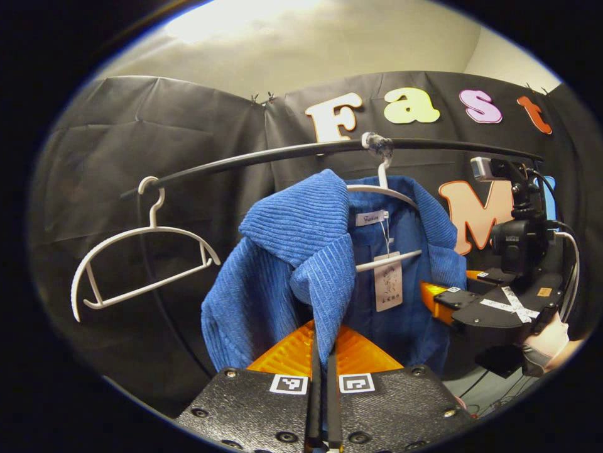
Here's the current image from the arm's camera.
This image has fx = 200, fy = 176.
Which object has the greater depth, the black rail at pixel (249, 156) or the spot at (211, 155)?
spot at (211, 155)
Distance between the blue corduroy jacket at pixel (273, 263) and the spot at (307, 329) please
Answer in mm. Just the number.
56
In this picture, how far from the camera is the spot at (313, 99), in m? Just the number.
0.861
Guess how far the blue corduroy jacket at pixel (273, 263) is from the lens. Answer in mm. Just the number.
132
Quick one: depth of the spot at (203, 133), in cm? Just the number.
67.5
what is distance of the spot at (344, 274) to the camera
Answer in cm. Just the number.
11.1
